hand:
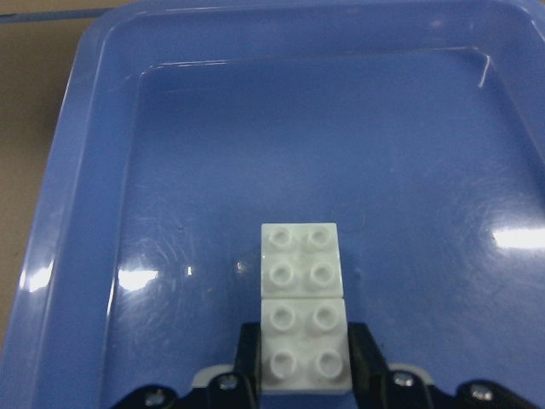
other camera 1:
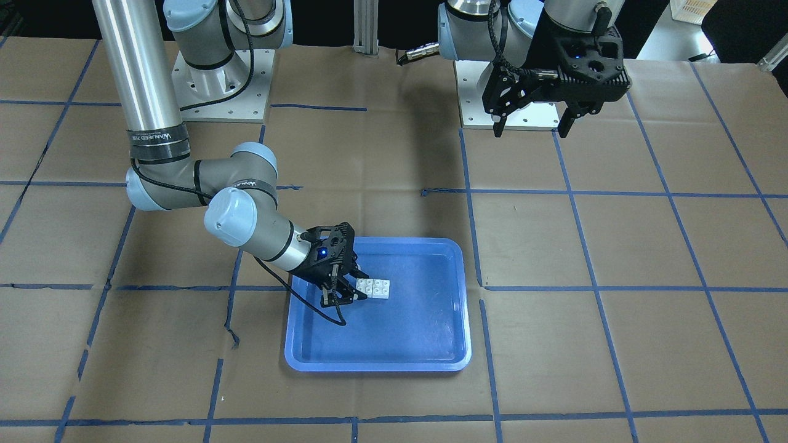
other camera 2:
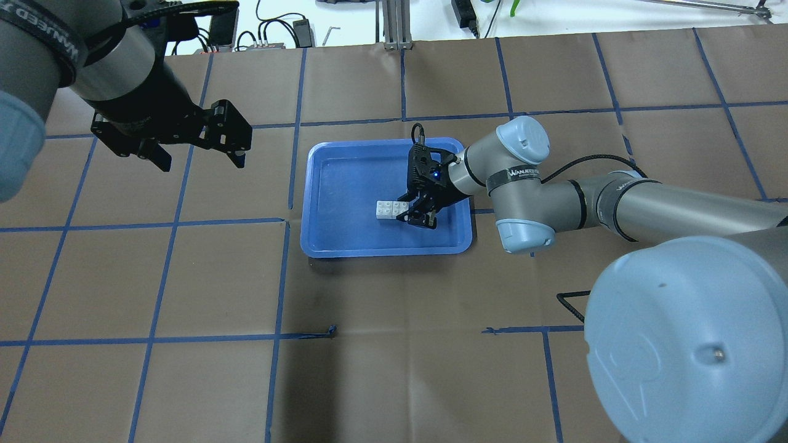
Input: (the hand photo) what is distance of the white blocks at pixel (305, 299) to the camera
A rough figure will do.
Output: 6 inches
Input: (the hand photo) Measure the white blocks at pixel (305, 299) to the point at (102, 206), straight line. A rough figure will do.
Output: 4 inches
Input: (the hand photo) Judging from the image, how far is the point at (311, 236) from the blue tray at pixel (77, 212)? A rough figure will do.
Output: 4 inches
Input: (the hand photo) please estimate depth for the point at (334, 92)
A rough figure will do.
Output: 9 inches
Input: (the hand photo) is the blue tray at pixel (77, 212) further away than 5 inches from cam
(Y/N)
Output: Y
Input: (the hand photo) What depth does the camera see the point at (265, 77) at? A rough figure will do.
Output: 9 inches
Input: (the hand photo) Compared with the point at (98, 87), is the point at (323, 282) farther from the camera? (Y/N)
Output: N
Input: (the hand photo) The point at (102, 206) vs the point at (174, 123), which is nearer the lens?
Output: the point at (102, 206)
